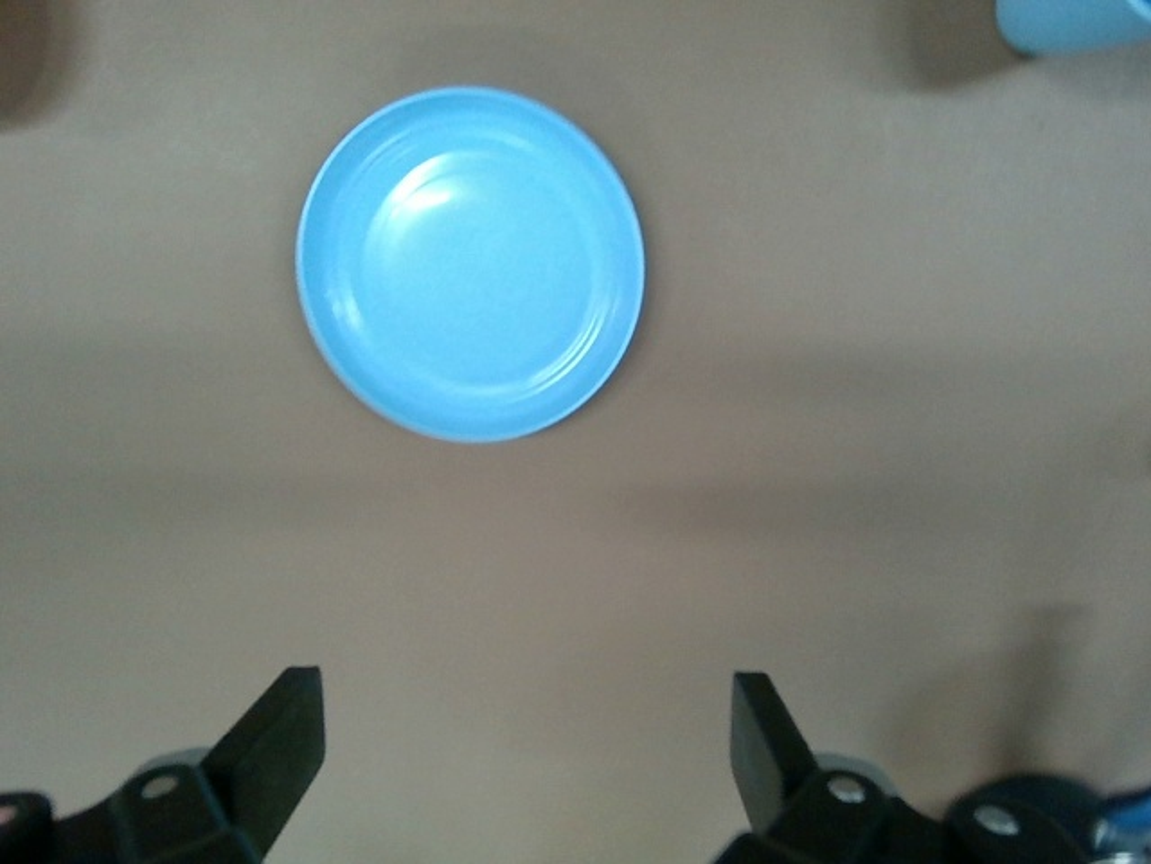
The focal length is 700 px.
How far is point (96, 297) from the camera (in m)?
0.421
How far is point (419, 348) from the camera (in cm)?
42.3
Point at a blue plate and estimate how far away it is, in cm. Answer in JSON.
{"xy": [470, 243], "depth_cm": 40.8}
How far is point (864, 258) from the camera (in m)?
0.423
